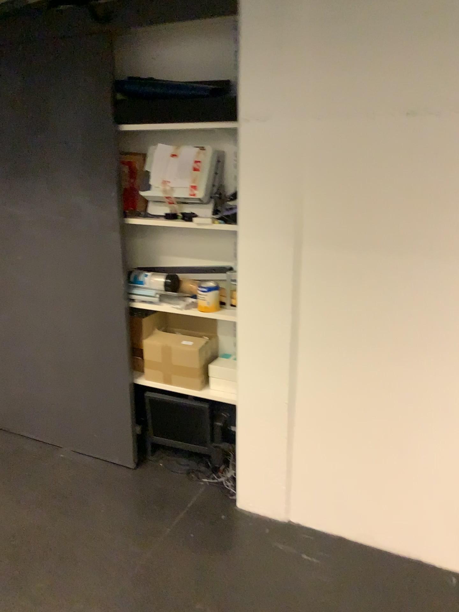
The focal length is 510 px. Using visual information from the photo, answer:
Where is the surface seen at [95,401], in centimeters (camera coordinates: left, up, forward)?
(68, -52, 259)

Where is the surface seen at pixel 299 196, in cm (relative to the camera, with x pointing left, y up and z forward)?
(-25, 37, 184)

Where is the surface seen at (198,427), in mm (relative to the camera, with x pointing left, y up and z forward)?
(149, -636, 2510)

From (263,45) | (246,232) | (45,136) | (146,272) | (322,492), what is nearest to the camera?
(263,45)

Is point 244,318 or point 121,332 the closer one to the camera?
point 244,318

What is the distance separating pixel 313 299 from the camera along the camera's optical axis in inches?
75.6

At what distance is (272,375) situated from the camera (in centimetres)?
204

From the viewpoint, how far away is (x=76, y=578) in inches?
75.6

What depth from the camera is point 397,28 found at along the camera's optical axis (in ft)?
5.19

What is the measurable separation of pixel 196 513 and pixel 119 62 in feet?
6.93

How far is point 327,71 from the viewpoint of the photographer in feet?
5.54

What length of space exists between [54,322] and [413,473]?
1796mm

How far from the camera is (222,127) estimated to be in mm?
2025

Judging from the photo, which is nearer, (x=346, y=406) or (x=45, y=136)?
(x=346, y=406)

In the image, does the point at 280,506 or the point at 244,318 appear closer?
the point at 244,318

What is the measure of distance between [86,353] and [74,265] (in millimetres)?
449

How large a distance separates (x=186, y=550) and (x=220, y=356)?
82cm

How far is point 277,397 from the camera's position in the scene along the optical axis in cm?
206

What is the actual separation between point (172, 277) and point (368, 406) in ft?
3.69

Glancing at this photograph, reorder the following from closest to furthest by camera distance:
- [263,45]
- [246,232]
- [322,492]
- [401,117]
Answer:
[401,117] → [263,45] → [246,232] → [322,492]

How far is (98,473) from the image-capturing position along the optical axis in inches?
102

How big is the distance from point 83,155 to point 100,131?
5.5 inches

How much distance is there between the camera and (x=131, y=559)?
2.01 meters
